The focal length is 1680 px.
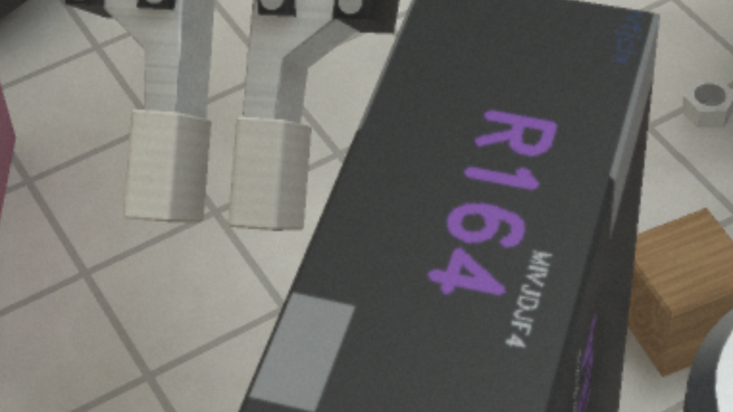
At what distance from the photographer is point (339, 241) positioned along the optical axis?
225mm

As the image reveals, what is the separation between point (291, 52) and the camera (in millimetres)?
316

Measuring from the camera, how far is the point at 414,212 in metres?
0.23

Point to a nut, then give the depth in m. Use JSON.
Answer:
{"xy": [714, 95], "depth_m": 0.478}

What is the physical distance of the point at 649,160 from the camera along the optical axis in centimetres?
46.7

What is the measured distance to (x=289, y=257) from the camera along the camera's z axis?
0.45m

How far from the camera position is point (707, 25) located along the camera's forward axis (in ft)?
1.64

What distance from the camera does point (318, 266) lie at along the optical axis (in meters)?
0.22

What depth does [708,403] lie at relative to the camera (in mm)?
256

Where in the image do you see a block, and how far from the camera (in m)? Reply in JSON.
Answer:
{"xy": [685, 287], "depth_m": 0.405}
